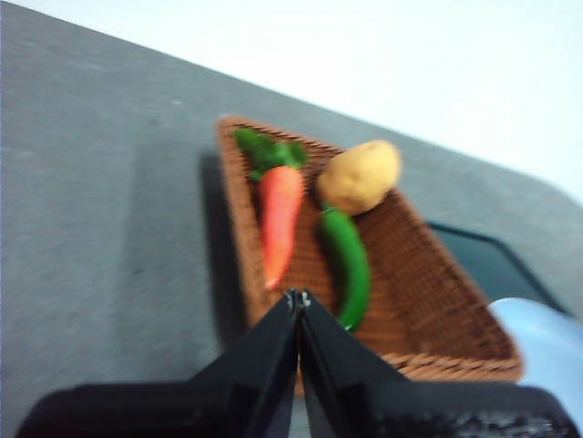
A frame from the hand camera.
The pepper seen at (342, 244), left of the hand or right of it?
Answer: Right
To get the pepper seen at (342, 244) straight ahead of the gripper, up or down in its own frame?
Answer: Down
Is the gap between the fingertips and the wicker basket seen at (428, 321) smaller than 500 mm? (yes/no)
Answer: Yes
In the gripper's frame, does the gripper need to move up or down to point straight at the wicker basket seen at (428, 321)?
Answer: Down
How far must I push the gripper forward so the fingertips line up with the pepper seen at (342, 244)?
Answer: About 20.1 cm
